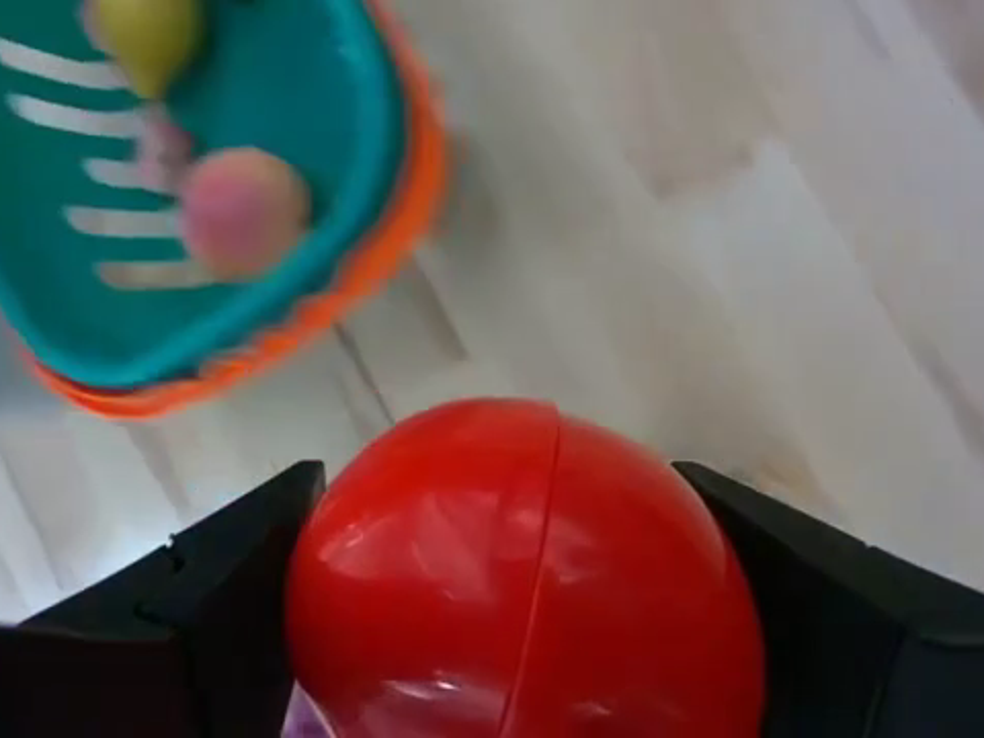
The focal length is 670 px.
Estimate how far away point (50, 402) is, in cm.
33.7
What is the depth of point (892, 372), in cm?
22.9
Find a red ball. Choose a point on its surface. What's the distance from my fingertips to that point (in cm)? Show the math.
Where the fingertips would meet: at (496, 491), depth ≈ 11.0 cm
Red ball: at (521, 601), depth ≈ 6.7 cm
Forward = object depth - fingertip depth = 6.7 - 11.0 = -4.3 cm
Right of the fingertips ≈ -0.1 cm
Down from the fingertips ≈ 0.4 cm
Straight-line distance = sqrt(forward^2 + right^2 + down^2) = sqrt((-4.3)^2 + (-0.1)^2 + 0.4^2) = 4.3 cm
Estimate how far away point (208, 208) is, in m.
0.26
